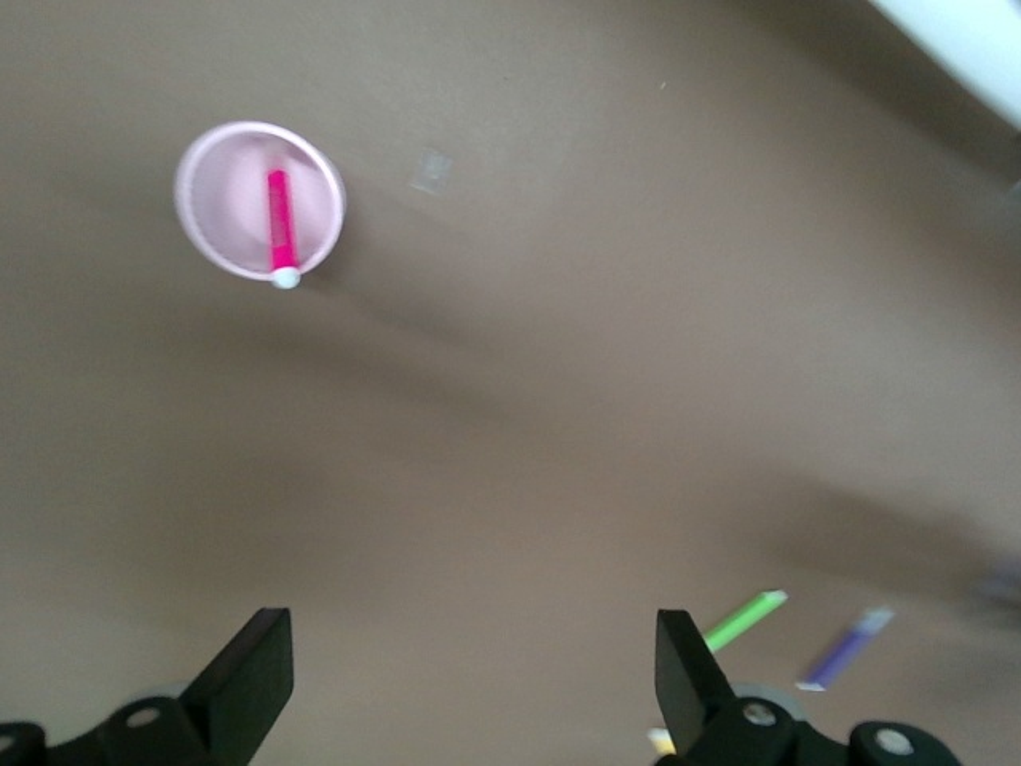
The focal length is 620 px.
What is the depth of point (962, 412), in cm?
65.7
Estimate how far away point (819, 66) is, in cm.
49.8
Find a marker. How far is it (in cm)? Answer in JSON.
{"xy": [283, 224], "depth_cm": 39.0}
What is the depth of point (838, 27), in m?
0.49
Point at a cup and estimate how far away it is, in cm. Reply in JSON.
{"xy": [225, 177], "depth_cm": 43.7}
